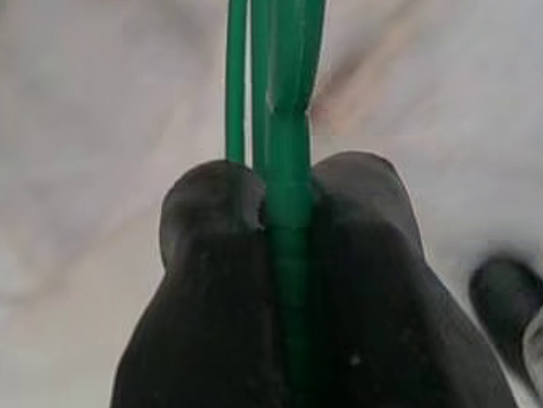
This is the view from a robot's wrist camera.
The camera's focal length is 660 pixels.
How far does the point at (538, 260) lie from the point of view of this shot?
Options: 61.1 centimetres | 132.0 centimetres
61.1 centimetres
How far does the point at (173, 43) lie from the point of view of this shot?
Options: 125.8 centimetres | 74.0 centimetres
74.0 centimetres
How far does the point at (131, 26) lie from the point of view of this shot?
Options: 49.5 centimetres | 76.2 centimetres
76.2 centimetres
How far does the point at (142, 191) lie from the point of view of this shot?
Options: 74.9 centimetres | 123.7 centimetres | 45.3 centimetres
74.9 centimetres
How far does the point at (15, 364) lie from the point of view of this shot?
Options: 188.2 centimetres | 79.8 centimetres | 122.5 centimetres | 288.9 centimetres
79.8 centimetres
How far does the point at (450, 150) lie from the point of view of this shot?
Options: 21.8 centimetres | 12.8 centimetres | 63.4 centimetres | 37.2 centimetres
63.4 centimetres
